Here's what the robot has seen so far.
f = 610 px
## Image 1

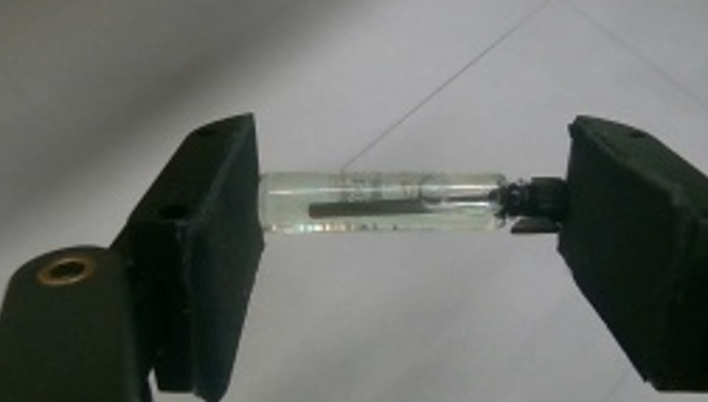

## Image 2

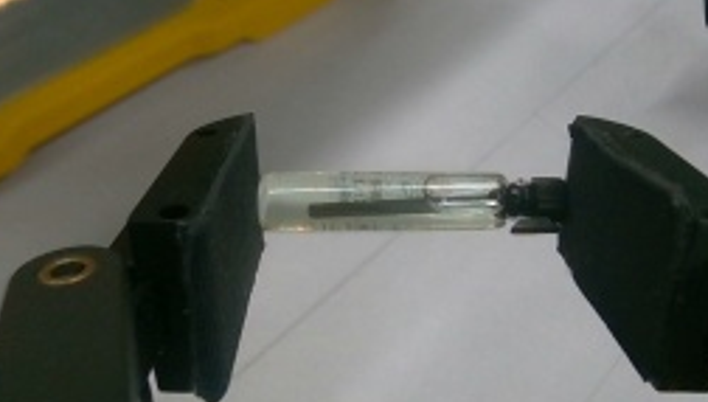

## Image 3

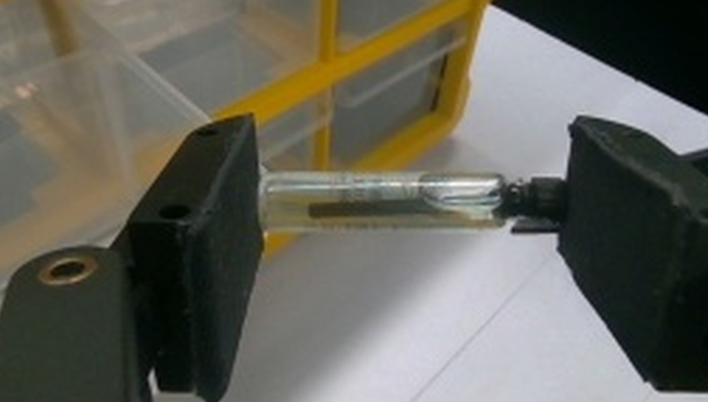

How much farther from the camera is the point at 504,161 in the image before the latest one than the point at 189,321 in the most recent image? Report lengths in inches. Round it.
7 inches
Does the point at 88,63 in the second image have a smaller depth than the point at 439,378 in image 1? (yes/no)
no
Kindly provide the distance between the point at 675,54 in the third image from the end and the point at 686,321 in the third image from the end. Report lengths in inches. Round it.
6 inches
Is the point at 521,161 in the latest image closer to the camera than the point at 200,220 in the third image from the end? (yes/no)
no
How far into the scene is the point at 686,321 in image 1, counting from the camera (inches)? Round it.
3 inches
